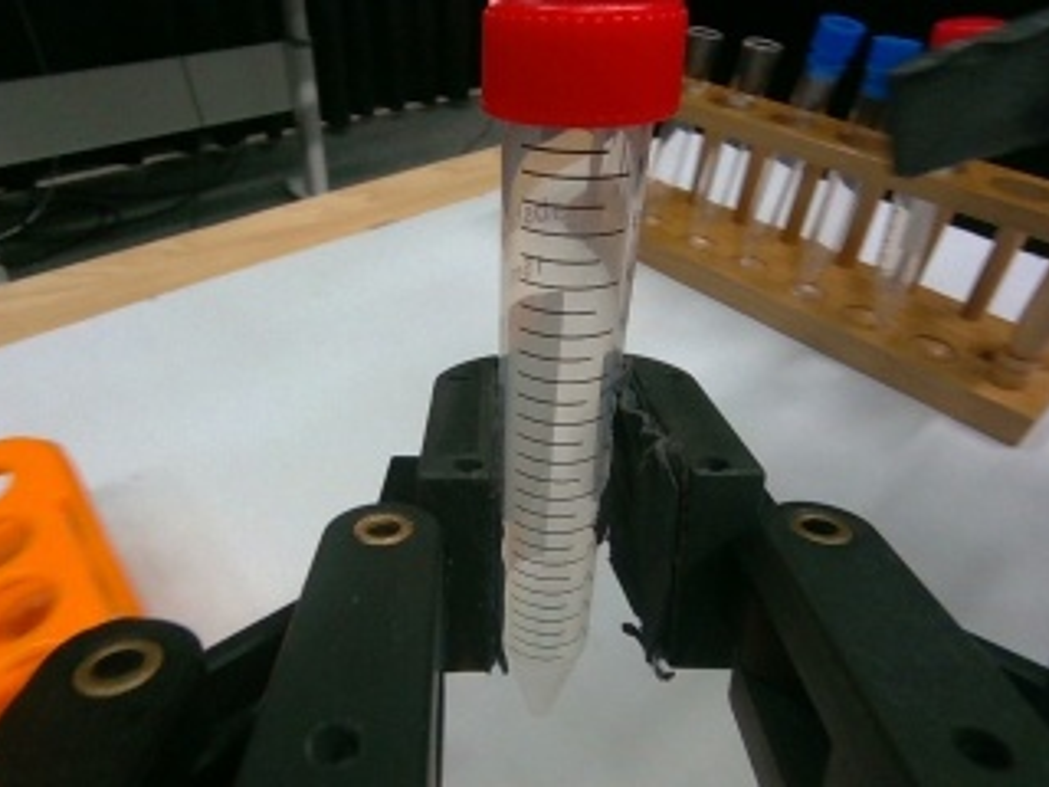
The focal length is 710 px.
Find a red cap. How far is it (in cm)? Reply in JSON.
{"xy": [581, 57], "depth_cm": 5.9}
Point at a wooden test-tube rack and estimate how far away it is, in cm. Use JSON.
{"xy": [985, 368], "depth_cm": 28.9}
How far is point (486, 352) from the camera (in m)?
0.312
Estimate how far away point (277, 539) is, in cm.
22.9
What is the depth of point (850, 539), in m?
0.070
